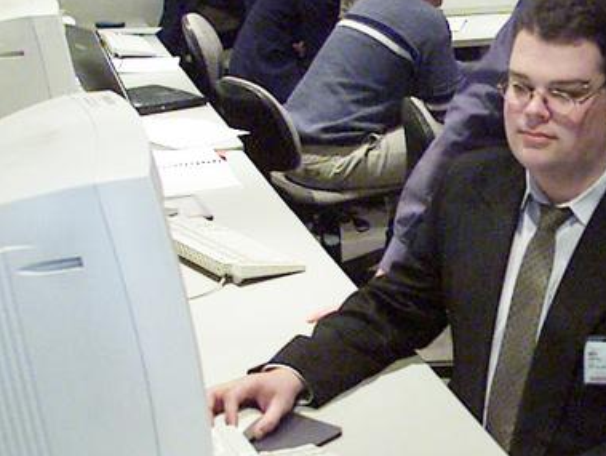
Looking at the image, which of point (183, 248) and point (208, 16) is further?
point (208, 16)

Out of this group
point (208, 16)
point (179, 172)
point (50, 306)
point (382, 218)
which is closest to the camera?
point (50, 306)

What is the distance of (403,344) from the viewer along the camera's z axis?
1665 millimetres

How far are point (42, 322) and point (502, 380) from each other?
3.17 ft

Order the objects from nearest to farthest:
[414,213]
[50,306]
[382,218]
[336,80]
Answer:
1. [50,306]
2. [414,213]
3. [336,80]
4. [382,218]

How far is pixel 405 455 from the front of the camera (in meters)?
1.38

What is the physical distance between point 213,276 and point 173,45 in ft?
11.0

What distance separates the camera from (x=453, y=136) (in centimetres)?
199

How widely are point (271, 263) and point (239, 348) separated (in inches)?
11.8

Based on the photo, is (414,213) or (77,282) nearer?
(77,282)

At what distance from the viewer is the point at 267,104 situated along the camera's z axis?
126 inches

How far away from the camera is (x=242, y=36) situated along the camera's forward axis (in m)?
4.12

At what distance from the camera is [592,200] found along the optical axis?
160 cm

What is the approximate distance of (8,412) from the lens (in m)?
0.83

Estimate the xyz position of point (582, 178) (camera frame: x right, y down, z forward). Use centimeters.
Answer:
(41, -7, 164)

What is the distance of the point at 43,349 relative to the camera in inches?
32.4

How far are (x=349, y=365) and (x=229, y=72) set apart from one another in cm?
276

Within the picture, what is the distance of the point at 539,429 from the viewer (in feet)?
5.17

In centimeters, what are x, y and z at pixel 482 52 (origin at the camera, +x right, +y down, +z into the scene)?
(75, -74, 466)

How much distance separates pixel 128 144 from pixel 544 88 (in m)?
0.89

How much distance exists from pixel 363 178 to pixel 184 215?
116 cm

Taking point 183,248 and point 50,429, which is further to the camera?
point 183,248

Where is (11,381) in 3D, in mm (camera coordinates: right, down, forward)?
(-223, 118, 825)
